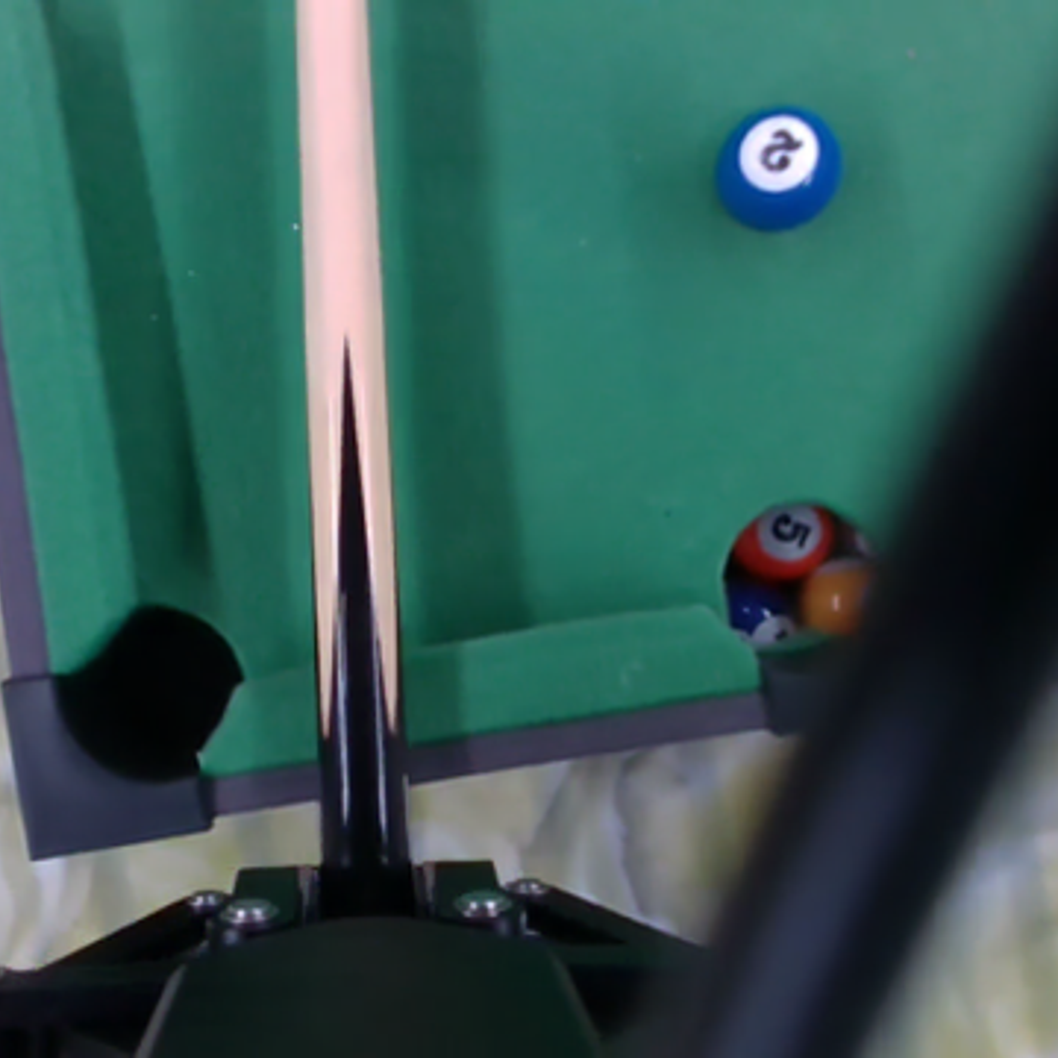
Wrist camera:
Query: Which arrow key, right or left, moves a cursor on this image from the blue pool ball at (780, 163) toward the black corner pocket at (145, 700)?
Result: left
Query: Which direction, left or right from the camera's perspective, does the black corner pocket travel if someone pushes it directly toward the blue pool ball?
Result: right
